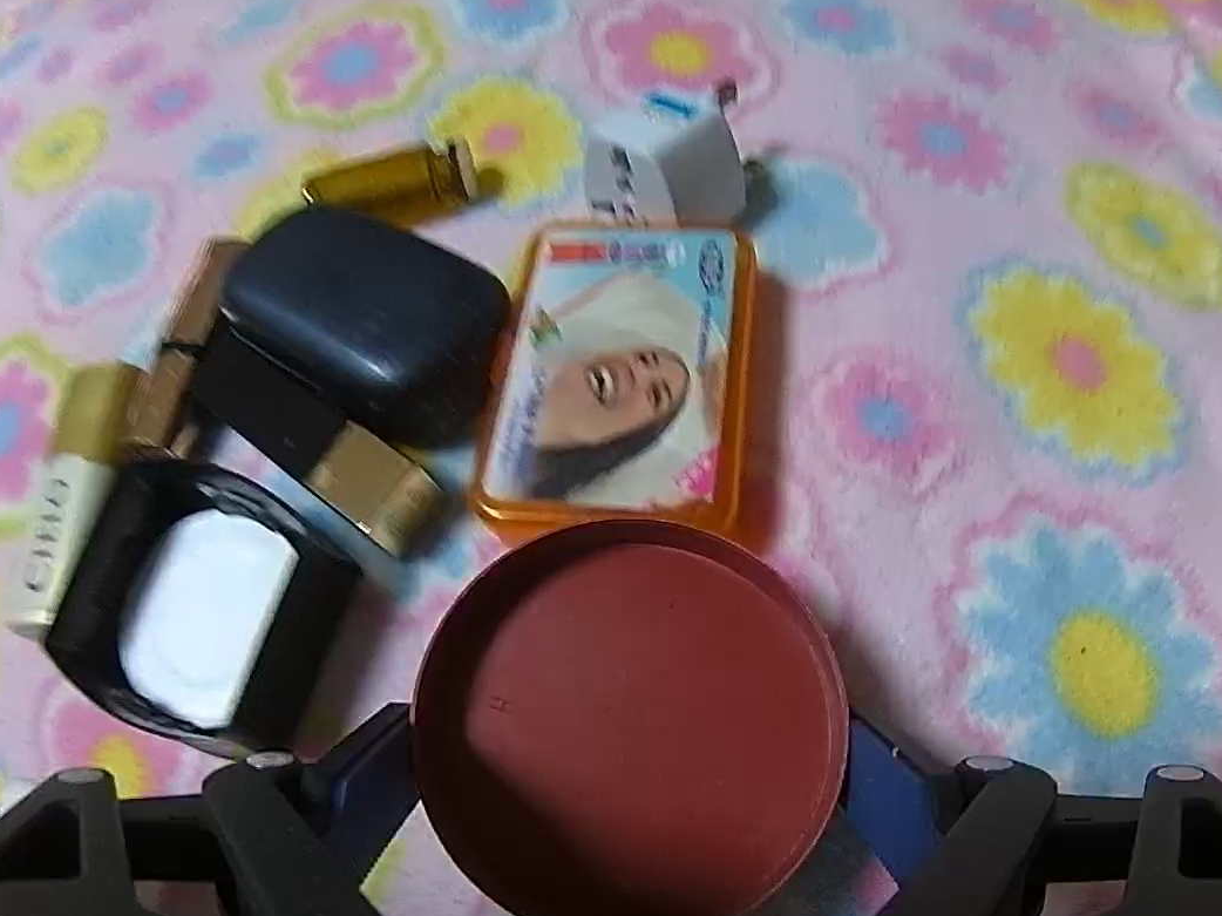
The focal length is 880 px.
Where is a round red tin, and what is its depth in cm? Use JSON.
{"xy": [631, 741], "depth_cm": 13.1}
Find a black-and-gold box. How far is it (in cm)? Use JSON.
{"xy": [355, 460], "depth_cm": 19.6}
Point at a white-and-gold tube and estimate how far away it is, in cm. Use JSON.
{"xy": [68, 507], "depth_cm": 20.3}
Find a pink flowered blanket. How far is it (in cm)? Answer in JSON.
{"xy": [1083, 366], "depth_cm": 20.7}
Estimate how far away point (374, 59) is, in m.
0.287
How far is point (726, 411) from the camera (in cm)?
18.9
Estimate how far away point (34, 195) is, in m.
0.280
